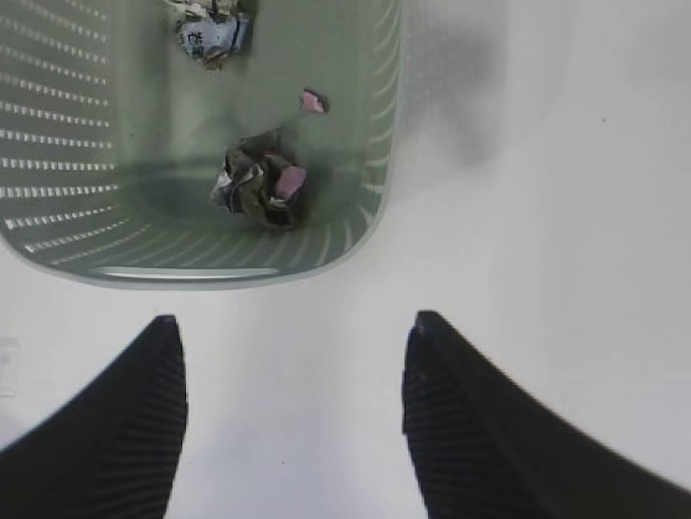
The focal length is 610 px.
**how much sideways and how much vertical for the gripper to target the basket seen at (376, 76)**
Move 4.3 centimeters to the right and 1.0 centimeters up to align with the basket seen at (376, 76).

**How far forward until the jaws are level with the basket seen at (376, 76)?**
18.1 centimeters in the pointing direction.

